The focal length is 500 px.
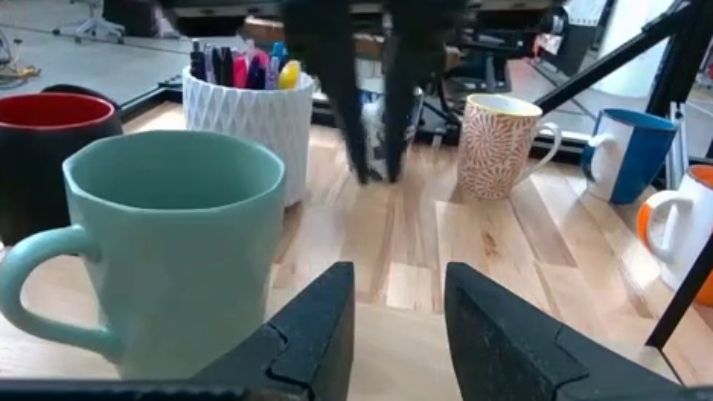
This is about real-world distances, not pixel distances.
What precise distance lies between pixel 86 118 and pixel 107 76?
3.643m

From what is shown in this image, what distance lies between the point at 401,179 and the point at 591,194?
9.84 inches

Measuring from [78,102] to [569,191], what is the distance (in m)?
0.553

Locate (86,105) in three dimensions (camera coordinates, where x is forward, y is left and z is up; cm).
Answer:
(38.7, 21.2, 7.4)

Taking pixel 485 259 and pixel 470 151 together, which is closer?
pixel 485 259

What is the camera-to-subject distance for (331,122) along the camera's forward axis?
2.449 ft

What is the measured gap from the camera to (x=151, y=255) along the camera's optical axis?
0.577 ft

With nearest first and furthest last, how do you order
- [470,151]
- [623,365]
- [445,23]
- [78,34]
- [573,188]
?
[623,365] < [445,23] < [470,151] < [573,188] < [78,34]

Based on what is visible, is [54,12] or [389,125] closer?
[389,125]

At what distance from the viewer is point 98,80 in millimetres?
3455

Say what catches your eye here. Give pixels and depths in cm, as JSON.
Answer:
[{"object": "teal mug", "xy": [162, 240], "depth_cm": 17.3}]

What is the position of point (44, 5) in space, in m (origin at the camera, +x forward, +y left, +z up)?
(5.032, 3.192, 1.998)

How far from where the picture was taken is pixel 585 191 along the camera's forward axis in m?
0.637

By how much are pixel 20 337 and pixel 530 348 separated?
0.260 m

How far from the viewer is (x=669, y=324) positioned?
28.6cm

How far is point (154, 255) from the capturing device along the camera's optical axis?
0.577 ft

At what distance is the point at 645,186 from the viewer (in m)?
0.607

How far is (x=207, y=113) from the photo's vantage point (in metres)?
0.429
